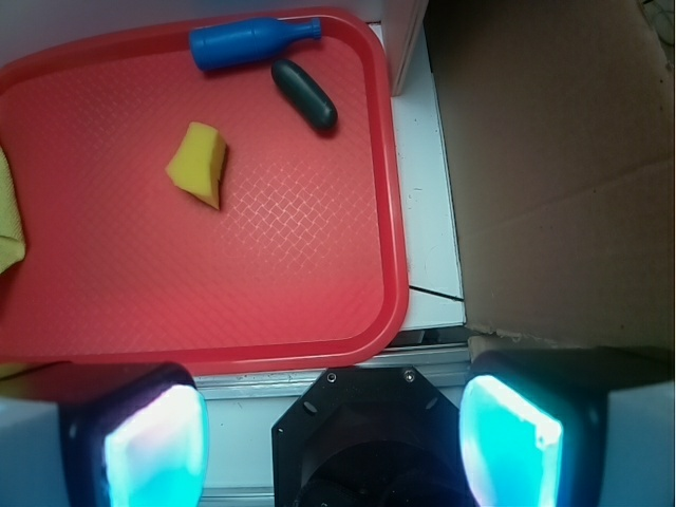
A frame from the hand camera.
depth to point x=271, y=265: 31.2 centimeters
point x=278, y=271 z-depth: 31.1 centimeters
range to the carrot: not in this picture
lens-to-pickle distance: 29.9 centimeters
